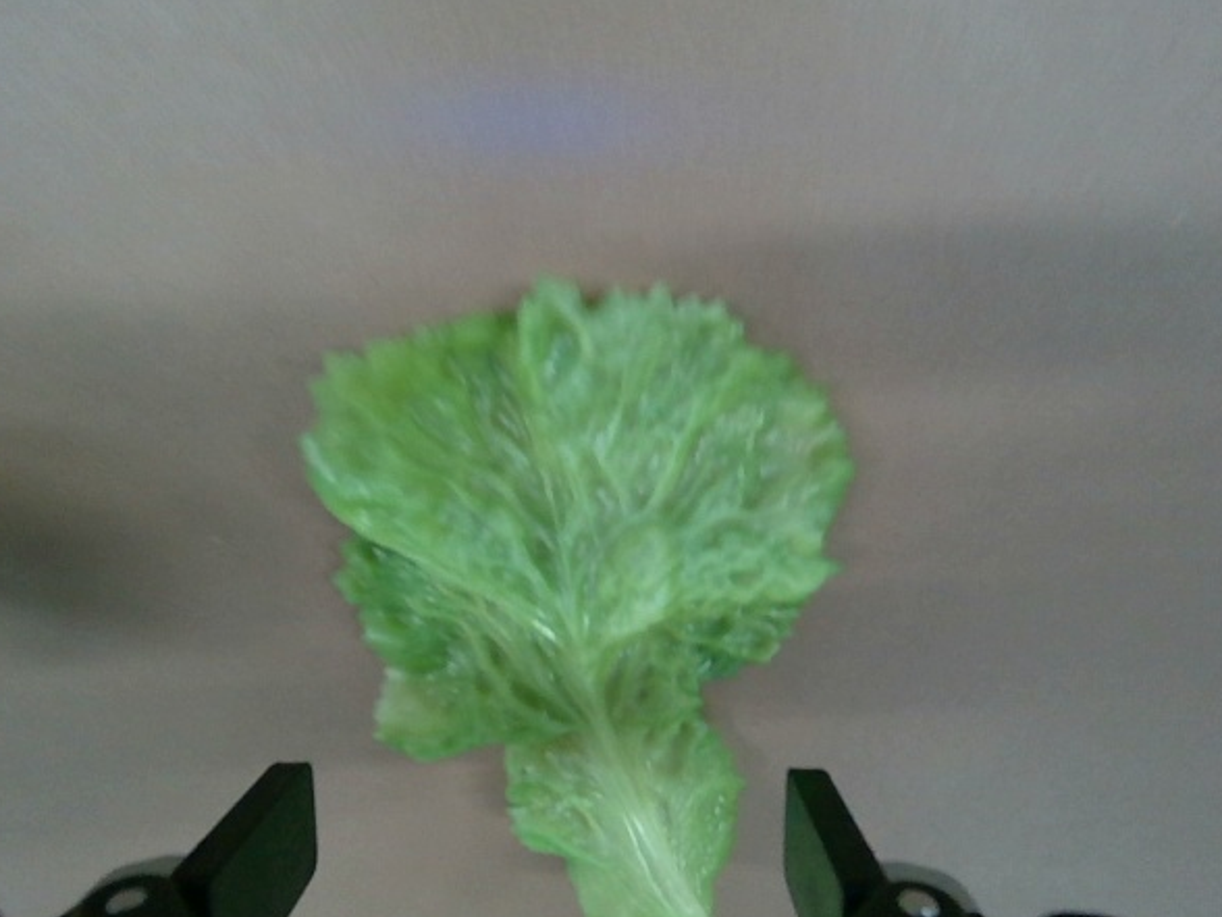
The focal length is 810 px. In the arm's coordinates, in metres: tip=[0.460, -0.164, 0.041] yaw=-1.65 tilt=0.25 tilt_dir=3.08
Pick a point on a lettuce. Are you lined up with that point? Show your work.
Lettuce: pixel (585, 491)
Going straight down, the gripper lands at: (560, 730)
Gap right in the image ~ 0.007 m
Gap up in the image ~ 0.056 m
Image right, in the arm's axes = (cos(yaw), sin(yaw)) = (cos(-1.65), sin(-1.65)) = (-0.079, -0.997)
Image up, in the arm's axes = (-sin(yaw), cos(yaw)) = (0.997, -0.079)
Move = gap right * image right + gap up * image up = 0.007 * (-0.079, -0.997) + 0.056 * (0.997, -0.079) = (0.055, -0.011) m
Target = tip + move = (0.460, -0.164) + (0.055, -0.011) = (0.515, -0.175) m
Distance to move = sqrt(0.055**2 + (-0.011)**2) = 0.056 m
Lined up (within 0.02 m)? 0.056 >= 0.02, so no
